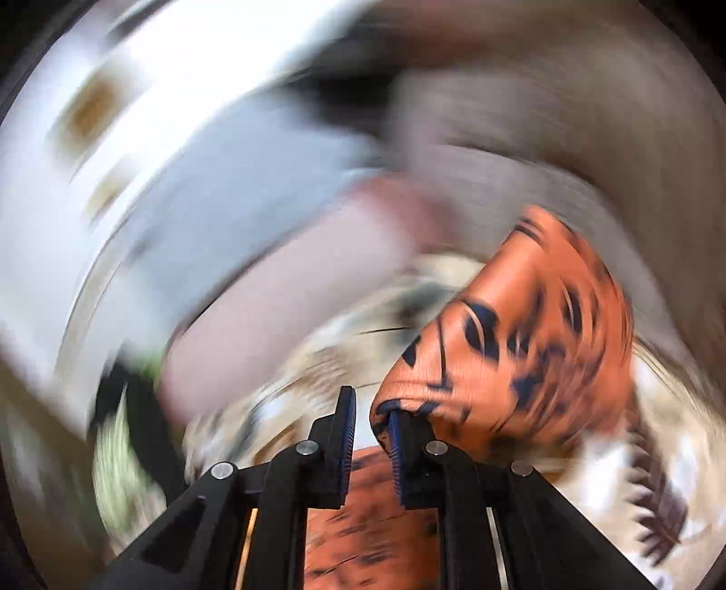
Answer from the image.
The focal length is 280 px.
Query: From the camera, how far is pixel (138, 237), in cm? A rough figure will do.
Result: 51
Query: how much deeper in the frame is pixel (149, 234) than pixel (153, 473)
Give it in cm. A rough figure will do.
Result: 9
Query: Camera-to-pixel (135, 364) range, in cm? A rough figure will do.
Result: 57
Query: what is distance between pixel (233, 148) and pixel (138, 237)
Give it in cm. A rough figure will do.
Result: 33
Query: Give me the depth of pixel (360, 189). Give it in cm. A rough figure will do.
Result: 50
Query: Find the real distance, not the image one, between pixel (303, 412) and pixel (149, 234). Give it in cm. A rough figure will do.
Result: 58
Query: For this image, determine the depth of pixel (303, 412). Give it in cm. A rough figure will do.
Result: 41
Query: Tell me the distance from the viewpoint to pixel (233, 148). Give it in cm. A rough figure will do.
Result: 48
